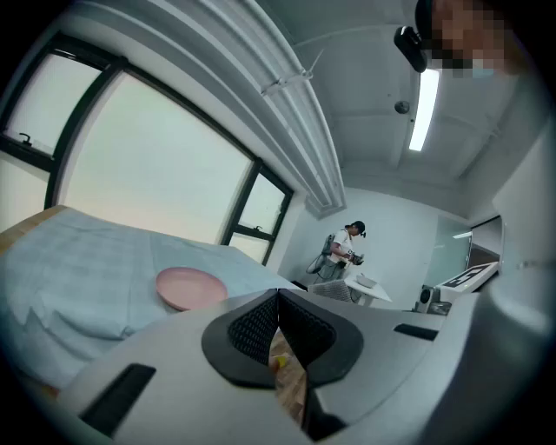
I'd like the distance from the camera to pixel (336,118). Round it. Write numbers in words. -> one hundred eighty-three centimetres
Which one is less deep in the scene, pixel (176,151) or pixel (203,157)? -> pixel (176,151)
How far is pixel (361,131) to pixel (330,106)? Round it. Write numbers in words. -> seventy-four centimetres
Please tell me the depth of pixel (330,106) as seen from the camera. Round it. Write numbers in words. -> one hundred sixty-four centimetres
Pixel (399,245) and pixel (321,169): which is further from the camera? -> pixel (399,245)
Depth reading at pixel (361,131)? Round it. Write numbers in words. -> one hundred eighty-five centimetres
Between pixel (203,157) and pixel (176,151), how far is it? Round it. Write numbers in words. -> twenty-six centimetres
Please compute the straight-line distance between pixel (321,169) and pixel (399,245). Round it. Write numbers in words. -> two hundred two centimetres
